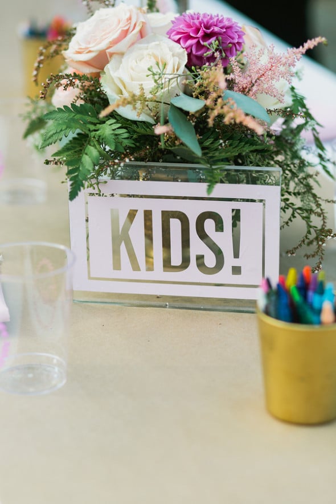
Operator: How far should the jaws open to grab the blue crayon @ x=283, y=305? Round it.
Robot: 1 cm
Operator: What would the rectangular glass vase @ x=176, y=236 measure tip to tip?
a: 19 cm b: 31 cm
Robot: a
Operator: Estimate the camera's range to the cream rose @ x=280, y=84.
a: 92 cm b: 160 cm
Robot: a
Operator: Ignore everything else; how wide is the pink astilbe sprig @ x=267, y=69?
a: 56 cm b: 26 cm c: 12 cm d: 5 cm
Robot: d
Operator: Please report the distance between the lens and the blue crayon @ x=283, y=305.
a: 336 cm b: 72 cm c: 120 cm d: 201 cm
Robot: b
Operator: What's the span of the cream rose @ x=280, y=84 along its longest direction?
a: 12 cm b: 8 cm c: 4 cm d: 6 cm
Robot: b
